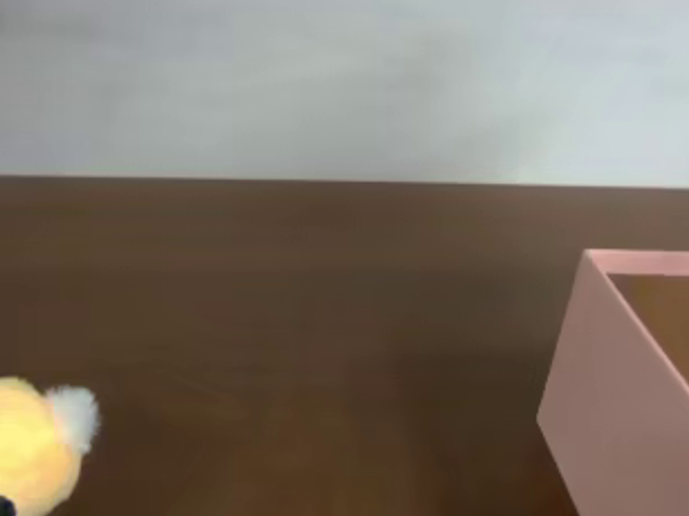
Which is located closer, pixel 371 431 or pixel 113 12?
pixel 371 431

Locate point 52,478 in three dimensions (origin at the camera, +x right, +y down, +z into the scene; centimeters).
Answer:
(-9.9, 7.5, 25.0)

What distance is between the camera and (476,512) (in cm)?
32.4

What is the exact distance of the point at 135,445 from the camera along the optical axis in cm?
34.8

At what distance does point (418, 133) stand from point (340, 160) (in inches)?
2.82

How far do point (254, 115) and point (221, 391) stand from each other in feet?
0.945

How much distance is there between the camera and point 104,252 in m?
0.506

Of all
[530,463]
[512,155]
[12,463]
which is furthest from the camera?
[512,155]

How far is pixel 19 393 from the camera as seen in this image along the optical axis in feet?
0.835

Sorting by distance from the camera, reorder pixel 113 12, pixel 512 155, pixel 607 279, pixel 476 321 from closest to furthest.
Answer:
pixel 607 279 → pixel 476 321 → pixel 113 12 → pixel 512 155

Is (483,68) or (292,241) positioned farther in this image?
(483,68)

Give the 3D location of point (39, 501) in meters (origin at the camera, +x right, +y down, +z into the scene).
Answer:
(-0.103, 0.083, 0.249)

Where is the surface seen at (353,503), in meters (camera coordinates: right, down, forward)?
(0.004, 0.111, 0.325)

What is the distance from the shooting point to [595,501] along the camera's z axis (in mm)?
312

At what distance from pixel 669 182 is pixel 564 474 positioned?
0.438 meters

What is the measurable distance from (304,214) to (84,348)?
0.221m

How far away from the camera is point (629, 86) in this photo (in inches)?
24.99

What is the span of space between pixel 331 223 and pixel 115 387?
9.29 inches

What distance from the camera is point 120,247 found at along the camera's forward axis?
1.676 ft

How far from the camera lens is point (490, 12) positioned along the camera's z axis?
1.934 ft

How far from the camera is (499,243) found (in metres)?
0.562

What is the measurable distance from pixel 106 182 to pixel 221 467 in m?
0.334

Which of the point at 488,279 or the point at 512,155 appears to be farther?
the point at 512,155
